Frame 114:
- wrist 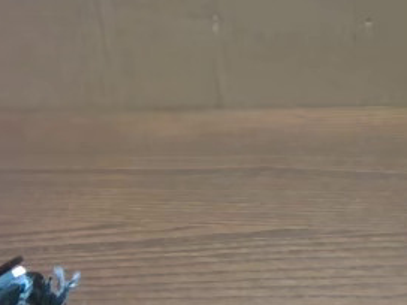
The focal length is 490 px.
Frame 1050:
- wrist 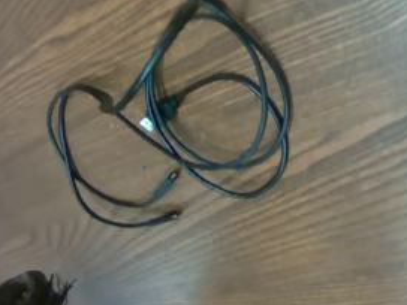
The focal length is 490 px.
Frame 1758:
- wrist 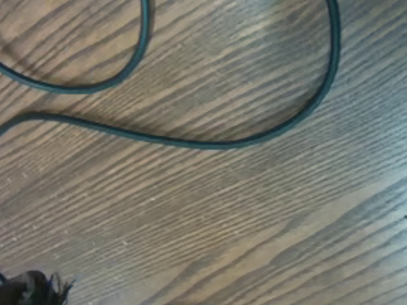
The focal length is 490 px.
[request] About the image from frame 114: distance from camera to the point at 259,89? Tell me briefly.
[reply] The point at 259,89 is at a depth of 639 mm.
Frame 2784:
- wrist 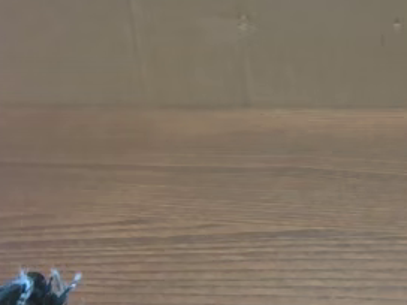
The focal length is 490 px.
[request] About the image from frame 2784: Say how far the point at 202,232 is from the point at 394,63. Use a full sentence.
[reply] The straight-line distance between the point at 202,232 and the point at 394,63 is 327 mm.
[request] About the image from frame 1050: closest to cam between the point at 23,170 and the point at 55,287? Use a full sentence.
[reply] Weighing the point at 23,170 against the point at 55,287 for camera distance, the nearer is the point at 23,170.
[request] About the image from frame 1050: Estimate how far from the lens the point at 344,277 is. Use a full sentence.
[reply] The distance between the lens and the point at 344,277 is 373 mm.
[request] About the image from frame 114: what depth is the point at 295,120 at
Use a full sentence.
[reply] The estimated depth of the point at 295,120 from the camera is 610 mm.
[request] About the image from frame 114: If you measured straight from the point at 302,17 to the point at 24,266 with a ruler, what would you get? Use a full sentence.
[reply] The actual distance between the point at 302,17 and the point at 24,266 is close to 394 mm.
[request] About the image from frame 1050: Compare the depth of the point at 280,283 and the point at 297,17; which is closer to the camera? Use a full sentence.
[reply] Comparing how far the point at 280,283 and the point at 297,17 are from the camera, the nearer is the point at 297,17.
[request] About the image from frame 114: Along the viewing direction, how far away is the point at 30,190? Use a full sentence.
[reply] Looking through the camera, the point at 30,190 is about 552 mm away.
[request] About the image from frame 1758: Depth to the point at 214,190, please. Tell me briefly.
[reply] The depth at the point at 214,190 is 268 mm.
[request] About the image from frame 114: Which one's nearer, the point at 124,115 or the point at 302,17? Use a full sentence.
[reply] Between the point at 124,115 and the point at 302,17, the one more in the foreground is the point at 302,17.
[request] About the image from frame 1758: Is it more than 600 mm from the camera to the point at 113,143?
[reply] no
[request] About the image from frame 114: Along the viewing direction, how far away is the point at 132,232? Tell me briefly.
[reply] The point at 132,232 sits 452 mm from the camera.
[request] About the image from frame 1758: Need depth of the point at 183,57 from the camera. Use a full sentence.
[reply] The camera sees the point at 183,57 at a depth of 234 mm.
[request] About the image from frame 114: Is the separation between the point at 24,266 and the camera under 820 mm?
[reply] yes
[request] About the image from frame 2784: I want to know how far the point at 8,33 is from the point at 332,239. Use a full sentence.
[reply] The straight-line distance between the point at 8,33 and the point at 332,239 is 557 mm.
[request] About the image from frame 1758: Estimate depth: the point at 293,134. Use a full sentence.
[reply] The point at 293,134 has a depth from the camera of 232 mm.
